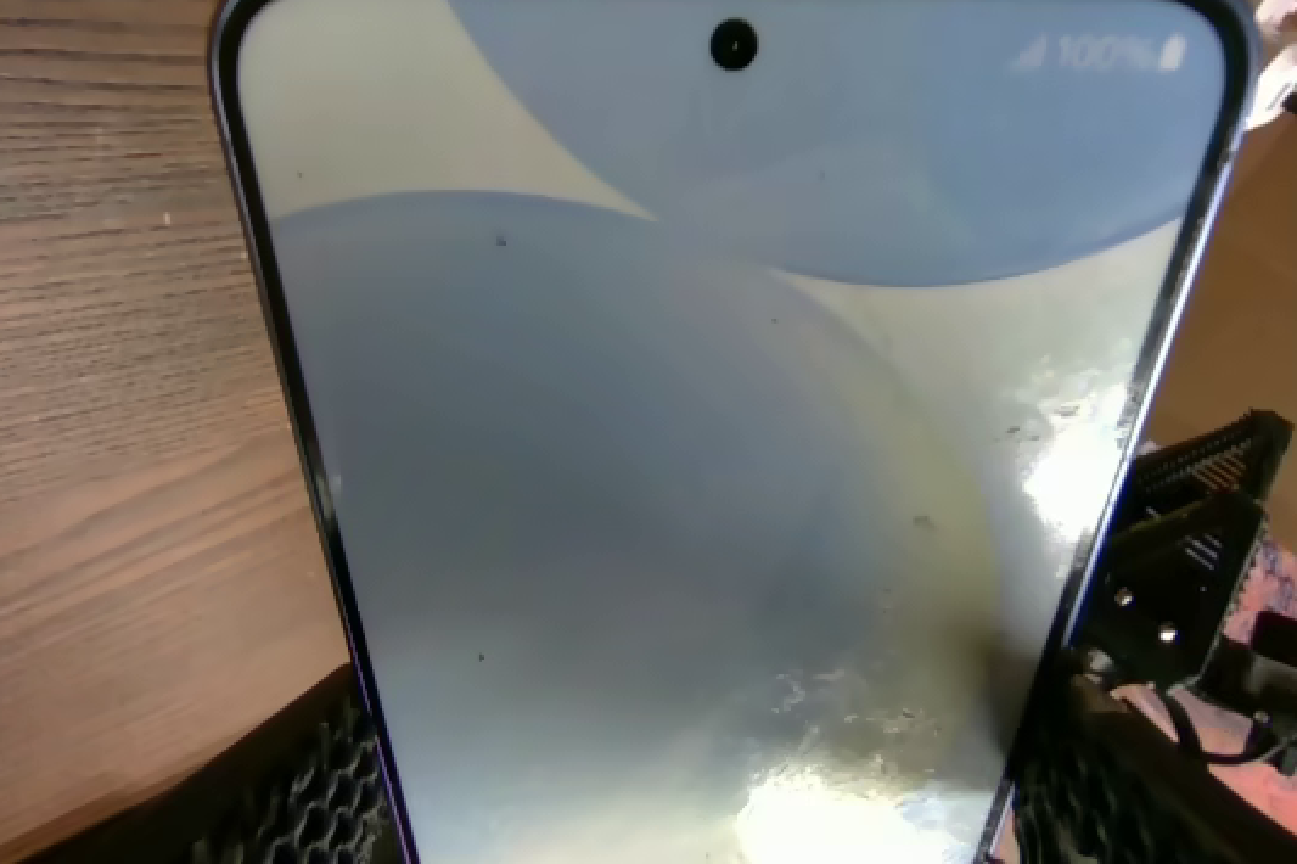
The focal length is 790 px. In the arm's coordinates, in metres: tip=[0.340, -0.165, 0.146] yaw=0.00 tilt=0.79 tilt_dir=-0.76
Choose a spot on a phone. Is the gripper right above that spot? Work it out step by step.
Phone: at (726, 256)
Where the gripper would land: (663, 707)
Gap right in the picture ≈ 0.017 m
Gap up in the picture ≈ 0.052 m
Picture right, in the arm's axes = (cos(yaw), sin(yaw)) = (cos(0.00), sin(0.00)) = (1.000, 0.000)
Picture up, in the arm's axes = (-sin(yaw), cos(yaw)) = (0.000, 1.000)
Move = gap right × picture right + gap up × picture up = 0.017 × (1.000, 0.000) + 0.052 × (0.000, 1.000) = (0.017, 0.052) m
Target = tip + move = (0.340, -0.165) + (0.017, 0.052) = (0.357, -0.113) m
Length of the move = √(0.017² + 0.052²) = 0.055 m
Lined up (within 0.02 m)? 0.055 ≥ 0.02, so no
